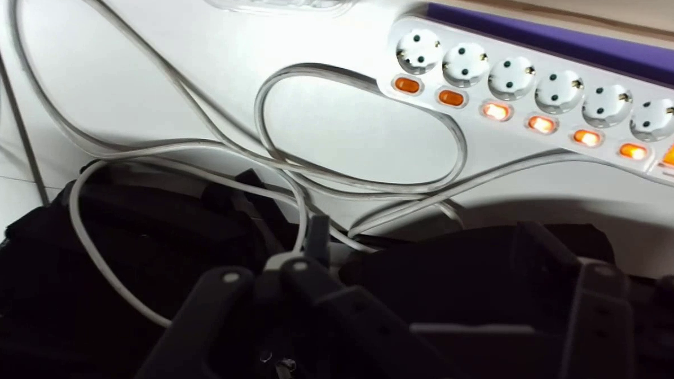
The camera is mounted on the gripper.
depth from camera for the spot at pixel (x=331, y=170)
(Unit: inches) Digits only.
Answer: 18.9
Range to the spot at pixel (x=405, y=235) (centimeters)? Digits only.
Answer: 49.7
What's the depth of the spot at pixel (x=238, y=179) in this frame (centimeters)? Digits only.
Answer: 50.7
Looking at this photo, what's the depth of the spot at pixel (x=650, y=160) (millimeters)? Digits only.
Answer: 364
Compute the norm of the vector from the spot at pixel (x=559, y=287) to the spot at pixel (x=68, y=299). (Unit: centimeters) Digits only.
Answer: 47.8
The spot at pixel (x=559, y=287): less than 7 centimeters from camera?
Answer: no
